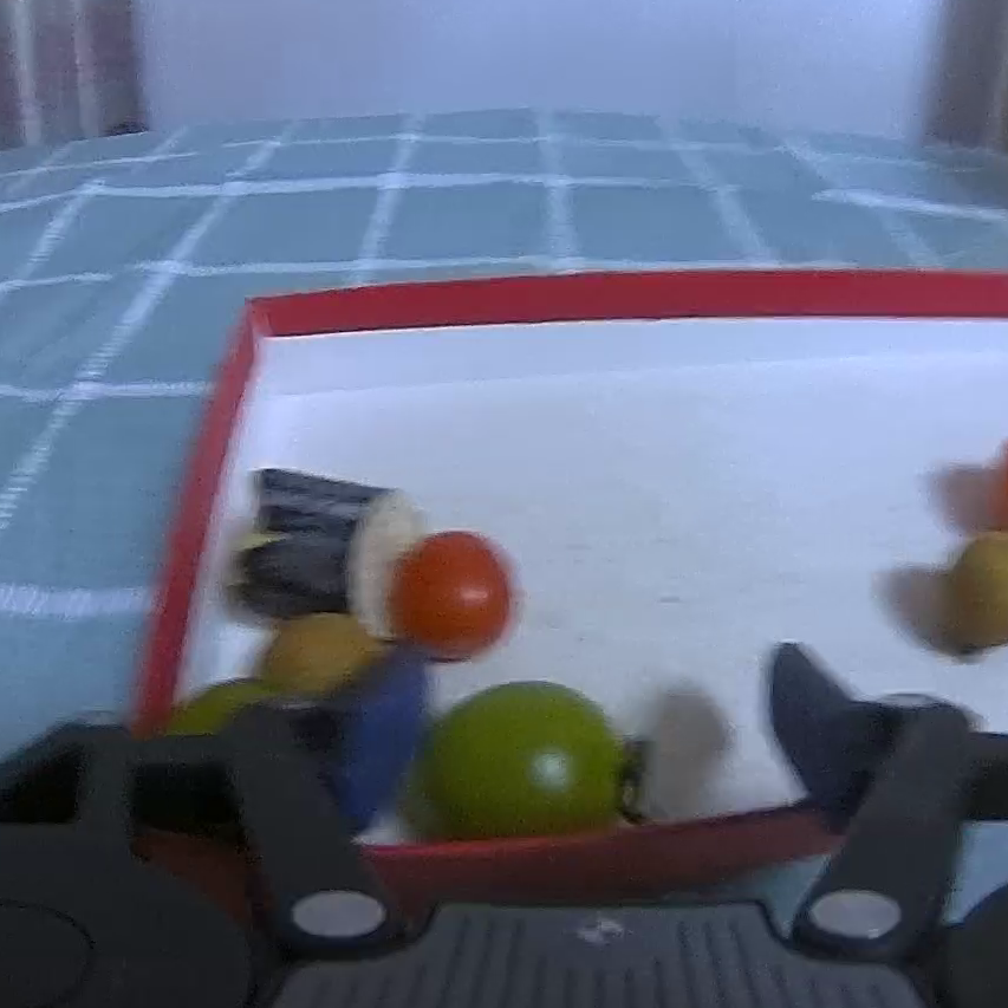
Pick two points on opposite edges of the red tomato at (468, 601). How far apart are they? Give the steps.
True size ≈ 2.6 cm
Edge pixels: (399, 561), (506, 624)
Size in the image = √((506 − 399)² + (624 − 561)²) = 124 px
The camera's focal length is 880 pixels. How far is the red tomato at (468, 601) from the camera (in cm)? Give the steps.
Distance = focal length × true size ÷ size in the image = 880 × 2.6 ÷ 124 = 18.5 cm
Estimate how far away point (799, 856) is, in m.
0.140
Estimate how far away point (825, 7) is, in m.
0.960
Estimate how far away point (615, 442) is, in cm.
26.0
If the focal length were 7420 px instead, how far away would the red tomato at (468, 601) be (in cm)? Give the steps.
Distance = focal length × true size ÷ size in the image = 7420 × 2.6 ÷ 124 = 155.6 cm
